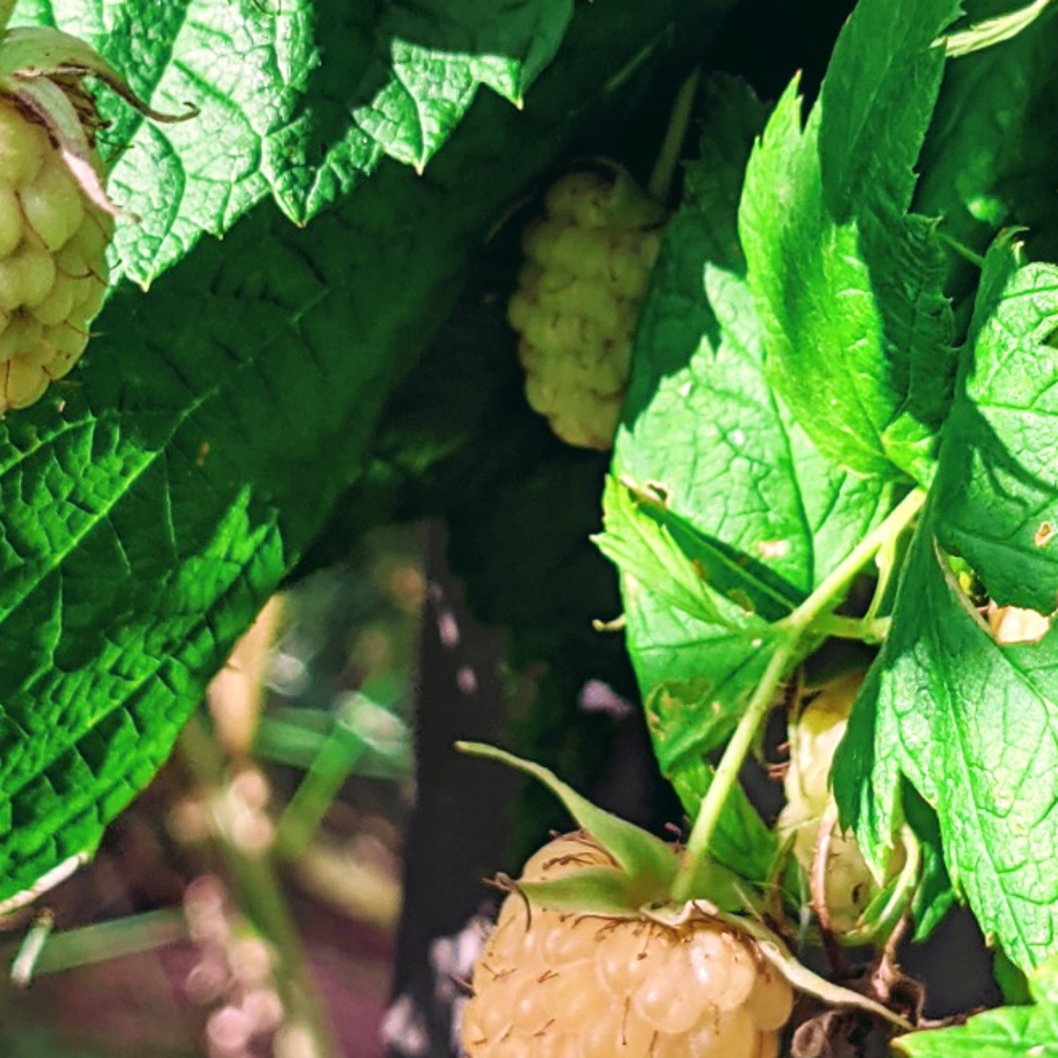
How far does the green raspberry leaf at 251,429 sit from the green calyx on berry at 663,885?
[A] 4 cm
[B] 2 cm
A
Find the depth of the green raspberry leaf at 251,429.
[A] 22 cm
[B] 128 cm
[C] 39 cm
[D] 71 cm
A
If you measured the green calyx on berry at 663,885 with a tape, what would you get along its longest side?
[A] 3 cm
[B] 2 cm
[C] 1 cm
A
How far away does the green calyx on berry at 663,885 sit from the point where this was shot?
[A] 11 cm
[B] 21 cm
B
